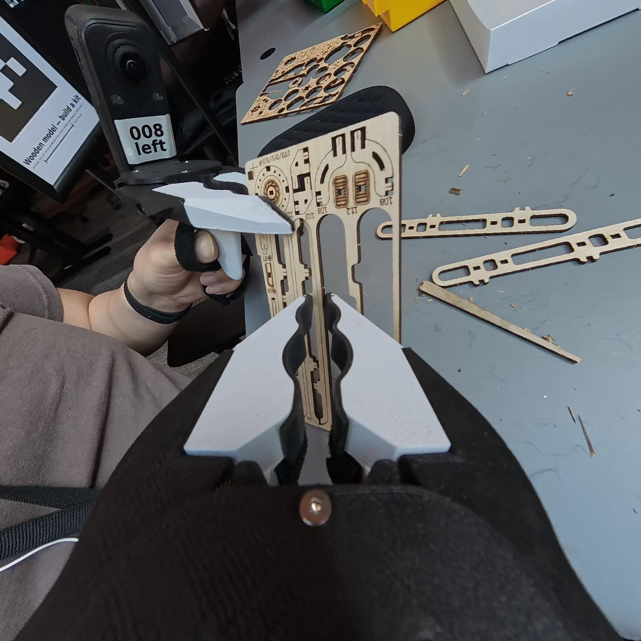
**Question:** What's the depth to the white box seen at (541, 27) (metres)? Leave out the unit.
**Answer:** 0.231

**Question:** Could you tell me how far apart the laser-cut plywood sheet seen at (347, 204) and the thin stick seen at (496, 319) really are (metres)? Leave out the unit.
**Answer:** 0.119

**Question:** Which has more distance from the camera: the laser-cut plywood sheet seen at (347, 204) or the thin stick seen at (496, 319)?
**Answer:** thin stick

**Question:** What's the depth to point (189, 337) (metres)? Leave out the unit.
**Answer:** 0.427

**Question:** Find the distance between point (0, 270) and the camera. [metres] Leave out the unit.
**Answer:** 0.286

